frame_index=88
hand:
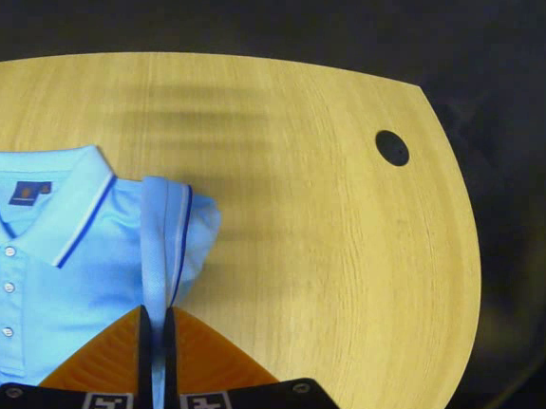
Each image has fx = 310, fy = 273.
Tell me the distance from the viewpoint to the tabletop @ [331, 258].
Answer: 11.6 in
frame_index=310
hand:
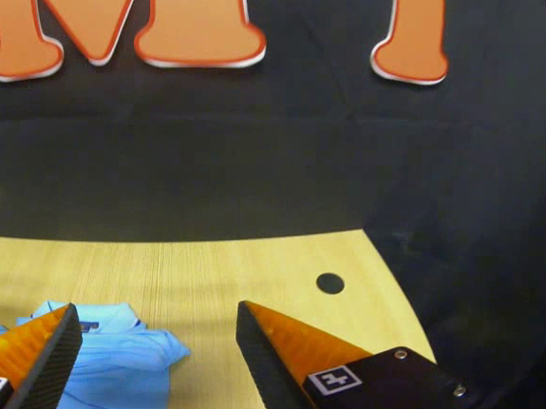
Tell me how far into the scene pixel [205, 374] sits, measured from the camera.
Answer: 13.5 in
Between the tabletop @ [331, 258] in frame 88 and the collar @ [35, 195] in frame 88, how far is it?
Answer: 11.5 in
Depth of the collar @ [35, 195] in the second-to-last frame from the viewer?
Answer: 8.6 in
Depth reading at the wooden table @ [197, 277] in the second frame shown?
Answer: 19.8 in
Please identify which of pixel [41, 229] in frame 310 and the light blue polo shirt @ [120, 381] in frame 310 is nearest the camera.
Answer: the light blue polo shirt @ [120, 381] in frame 310
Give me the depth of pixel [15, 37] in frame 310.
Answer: 8.3 in
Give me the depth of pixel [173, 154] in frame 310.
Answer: 16.2 in
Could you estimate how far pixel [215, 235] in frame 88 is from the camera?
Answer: 10.4 in
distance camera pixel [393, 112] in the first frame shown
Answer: 16.8 in
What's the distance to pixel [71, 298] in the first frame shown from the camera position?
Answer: 7.7 in
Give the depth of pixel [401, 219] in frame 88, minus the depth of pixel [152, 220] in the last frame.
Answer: -6.5 in
